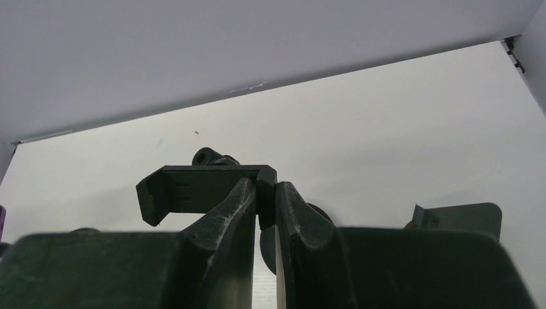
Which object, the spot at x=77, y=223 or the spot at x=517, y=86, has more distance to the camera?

the spot at x=77, y=223

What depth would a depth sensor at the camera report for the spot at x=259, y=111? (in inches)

about 21.9in

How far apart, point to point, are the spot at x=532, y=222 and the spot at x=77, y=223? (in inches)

about 29.6in

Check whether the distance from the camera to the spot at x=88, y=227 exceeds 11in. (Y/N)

Y

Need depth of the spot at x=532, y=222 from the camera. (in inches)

about 13.9in

